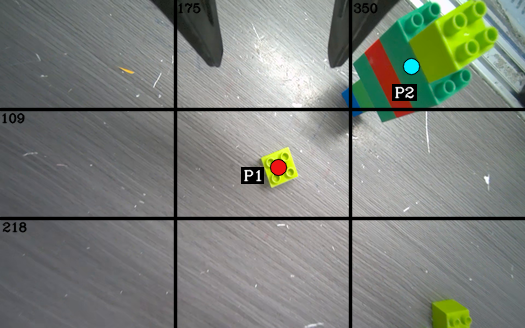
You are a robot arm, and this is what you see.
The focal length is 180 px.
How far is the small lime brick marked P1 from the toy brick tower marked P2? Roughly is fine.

5 inches.

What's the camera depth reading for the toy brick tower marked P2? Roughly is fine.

5 inches.

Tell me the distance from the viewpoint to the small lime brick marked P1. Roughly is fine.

8 inches.

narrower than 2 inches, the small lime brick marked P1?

Yes.

